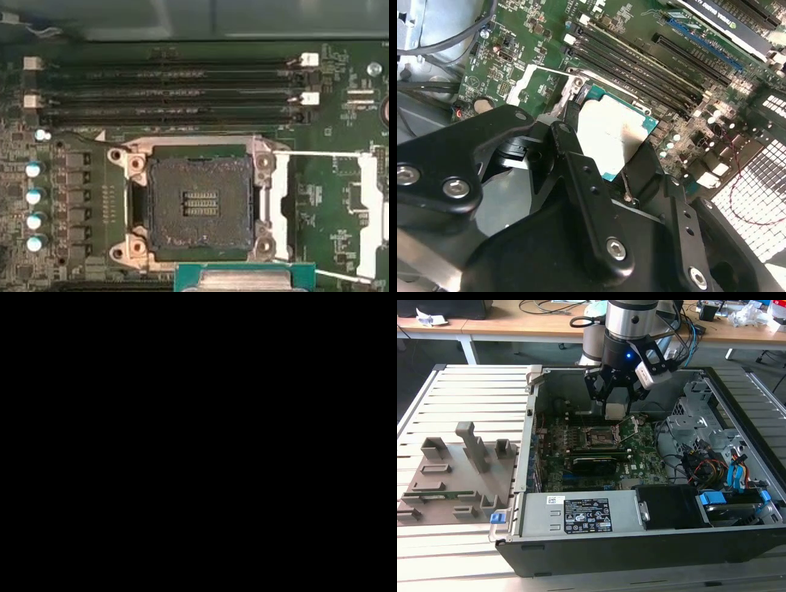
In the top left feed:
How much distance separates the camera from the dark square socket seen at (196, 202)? 27.0 cm
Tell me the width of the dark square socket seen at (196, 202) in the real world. 5.8 cm
